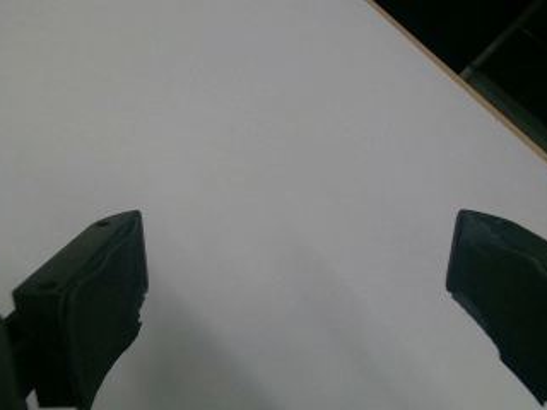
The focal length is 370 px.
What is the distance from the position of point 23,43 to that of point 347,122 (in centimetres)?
18.9

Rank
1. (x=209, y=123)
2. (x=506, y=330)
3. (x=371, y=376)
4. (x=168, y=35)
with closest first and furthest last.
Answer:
(x=506, y=330) < (x=371, y=376) < (x=209, y=123) < (x=168, y=35)

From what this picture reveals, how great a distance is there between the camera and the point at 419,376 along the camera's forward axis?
158mm

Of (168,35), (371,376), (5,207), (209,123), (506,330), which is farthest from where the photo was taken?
(168,35)

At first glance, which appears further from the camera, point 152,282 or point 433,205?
point 433,205

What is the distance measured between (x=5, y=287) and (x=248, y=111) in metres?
0.146

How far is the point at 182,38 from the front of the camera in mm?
225

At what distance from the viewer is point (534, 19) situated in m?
1.335

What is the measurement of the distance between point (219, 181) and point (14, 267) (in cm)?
8.6

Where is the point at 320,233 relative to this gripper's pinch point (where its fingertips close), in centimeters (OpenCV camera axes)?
(1.7, 0.7, 7.0)

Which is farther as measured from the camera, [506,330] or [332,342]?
[332,342]

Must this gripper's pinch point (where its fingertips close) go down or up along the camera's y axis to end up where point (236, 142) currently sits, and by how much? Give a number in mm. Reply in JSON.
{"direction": "up", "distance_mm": 39}

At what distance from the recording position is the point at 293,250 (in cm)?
16.9

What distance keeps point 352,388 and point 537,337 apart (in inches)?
3.44

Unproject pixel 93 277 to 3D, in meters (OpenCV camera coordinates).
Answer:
(-0.033, 0.013, 0.067)

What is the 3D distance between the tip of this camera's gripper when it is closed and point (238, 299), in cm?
4.6

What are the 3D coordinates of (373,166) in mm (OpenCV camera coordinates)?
(63, -24, 237)

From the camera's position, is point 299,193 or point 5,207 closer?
point 5,207

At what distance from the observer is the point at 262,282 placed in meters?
0.151

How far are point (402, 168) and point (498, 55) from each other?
153.2cm

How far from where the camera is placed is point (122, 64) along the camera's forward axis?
189mm

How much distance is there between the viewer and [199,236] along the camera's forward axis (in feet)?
0.494

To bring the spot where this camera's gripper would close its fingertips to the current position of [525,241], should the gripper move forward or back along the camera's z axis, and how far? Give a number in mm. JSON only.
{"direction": "back", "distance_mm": 36}

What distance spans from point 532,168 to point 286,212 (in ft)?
0.969

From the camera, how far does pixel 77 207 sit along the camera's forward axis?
0.135 m

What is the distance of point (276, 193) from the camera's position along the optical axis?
18.4 cm

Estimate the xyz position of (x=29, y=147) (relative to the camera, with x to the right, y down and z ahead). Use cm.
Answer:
(-9.4, -2.2, 14.0)
